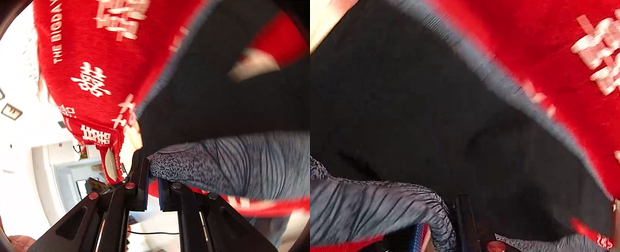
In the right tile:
ok so point (x=580, y=94) and point (x=508, y=0), which one is further away from the camera in this shot
Point (x=580, y=94)
How far away does point (x=441, y=242) sit from the point where this was shot in cm?
8.6 cm
How far into the scene is point (x=520, y=68), counting from the camera in cm?
40.7 cm
Pick the nearer of point (x=565, y=58) and point (x=578, y=125).
Point (x=565, y=58)
distance from camera to point (x=573, y=104) in cm?
43.9 cm
How far apart are point (x=565, y=58) and point (x=578, y=125) in real space, point to point in cm?
16.4 cm
